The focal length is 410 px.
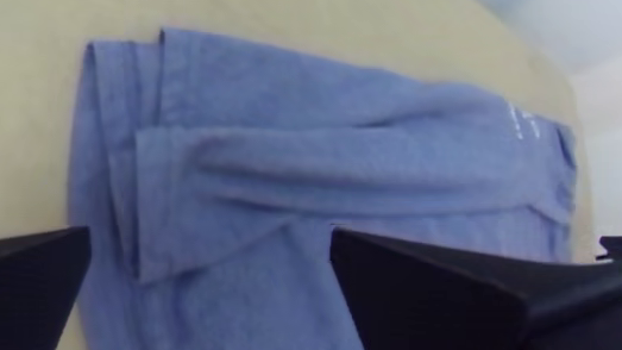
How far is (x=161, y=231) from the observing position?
0.579 ft

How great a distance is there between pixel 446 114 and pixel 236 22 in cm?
19.5

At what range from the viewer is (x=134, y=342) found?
167 mm

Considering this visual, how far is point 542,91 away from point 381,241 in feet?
2.13

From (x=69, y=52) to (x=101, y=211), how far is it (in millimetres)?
81

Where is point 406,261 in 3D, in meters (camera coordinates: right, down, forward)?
(0.020, 0.017, 0.081)

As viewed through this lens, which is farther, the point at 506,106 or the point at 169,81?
the point at 506,106

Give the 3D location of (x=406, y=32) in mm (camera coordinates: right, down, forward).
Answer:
(91, -125, 352)

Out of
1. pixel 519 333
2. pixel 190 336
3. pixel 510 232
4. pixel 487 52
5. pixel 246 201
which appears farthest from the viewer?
pixel 487 52

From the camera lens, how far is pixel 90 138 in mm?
168

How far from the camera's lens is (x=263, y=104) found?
219 millimetres

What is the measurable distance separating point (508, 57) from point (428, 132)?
0.31 meters

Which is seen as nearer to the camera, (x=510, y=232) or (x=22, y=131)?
(x=22, y=131)

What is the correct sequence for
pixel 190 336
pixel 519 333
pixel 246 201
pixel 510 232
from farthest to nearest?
pixel 510 232 > pixel 246 201 > pixel 190 336 > pixel 519 333

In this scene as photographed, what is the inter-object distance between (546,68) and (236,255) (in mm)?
693

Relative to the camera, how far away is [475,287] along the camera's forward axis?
0.206 ft

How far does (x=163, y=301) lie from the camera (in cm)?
17.8

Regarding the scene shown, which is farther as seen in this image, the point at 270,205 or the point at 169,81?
the point at 270,205

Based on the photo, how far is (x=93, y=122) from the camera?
0.17 metres

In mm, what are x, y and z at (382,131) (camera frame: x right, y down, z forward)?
(47, -27, 265)

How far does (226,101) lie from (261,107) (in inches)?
0.80

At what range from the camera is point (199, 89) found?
0.654 ft

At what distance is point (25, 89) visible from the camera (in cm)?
15.3
